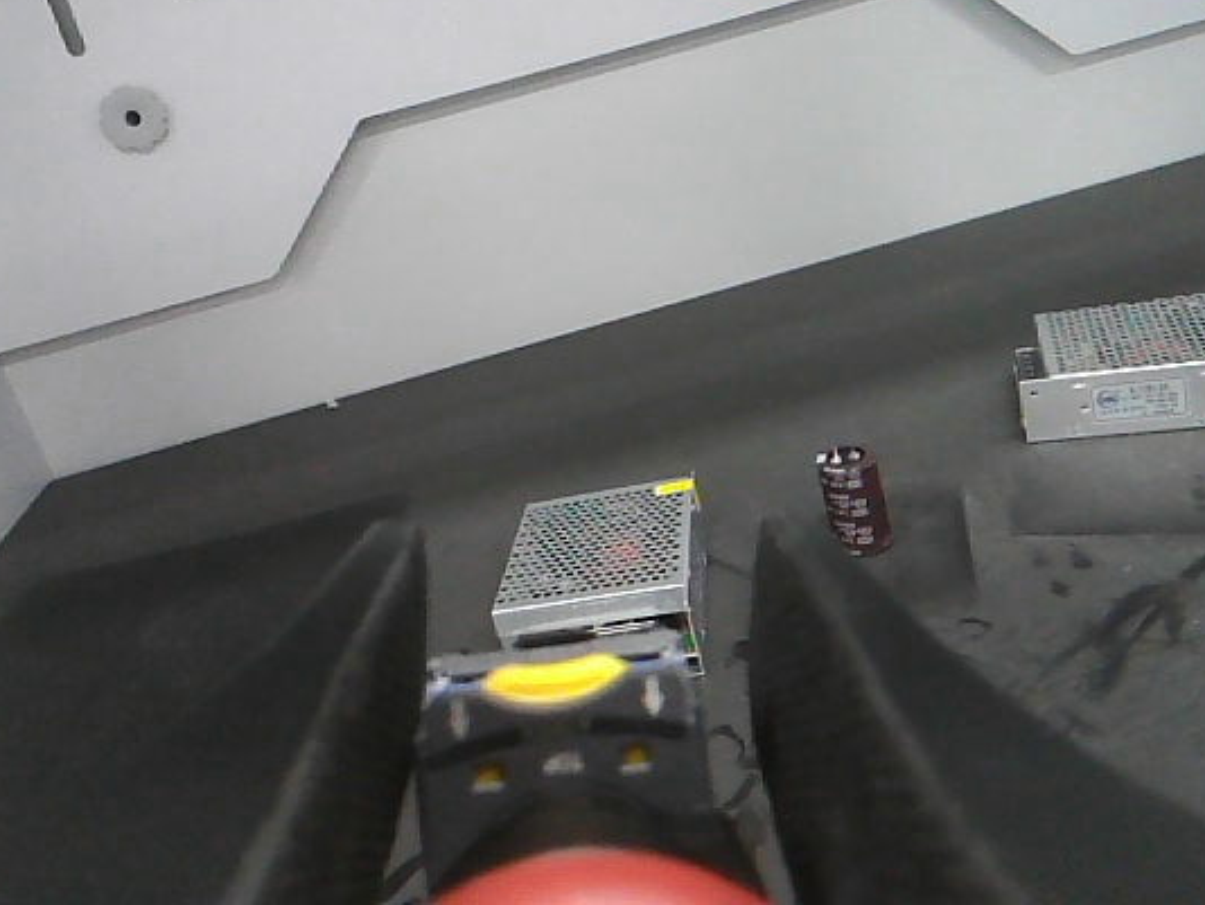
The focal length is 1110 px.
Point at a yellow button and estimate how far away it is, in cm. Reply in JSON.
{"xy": [560, 680], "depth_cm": 11.0}
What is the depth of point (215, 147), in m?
0.909
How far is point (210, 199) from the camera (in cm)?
92.3
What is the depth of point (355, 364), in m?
1.012
